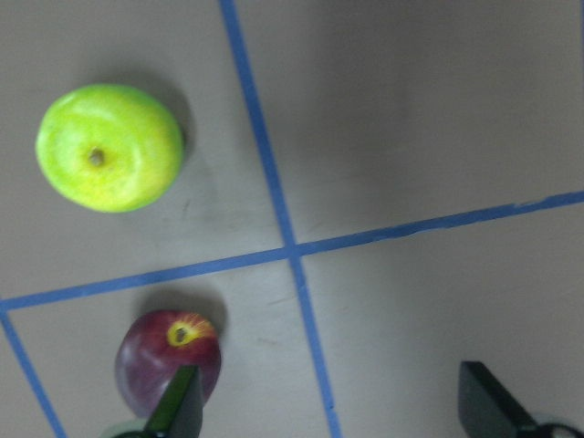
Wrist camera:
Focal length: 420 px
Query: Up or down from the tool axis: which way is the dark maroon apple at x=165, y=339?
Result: Down
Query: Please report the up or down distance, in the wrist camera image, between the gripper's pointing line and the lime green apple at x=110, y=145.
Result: Up by 9.1 cm
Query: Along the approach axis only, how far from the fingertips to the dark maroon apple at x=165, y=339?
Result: 12.6 cm
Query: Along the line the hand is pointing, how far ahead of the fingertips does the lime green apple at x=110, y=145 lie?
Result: 9.2 cm
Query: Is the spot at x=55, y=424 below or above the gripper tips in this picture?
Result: Below
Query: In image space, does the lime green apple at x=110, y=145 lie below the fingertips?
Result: No
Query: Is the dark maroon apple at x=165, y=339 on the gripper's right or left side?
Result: Left
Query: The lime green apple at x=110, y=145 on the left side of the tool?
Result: Yes
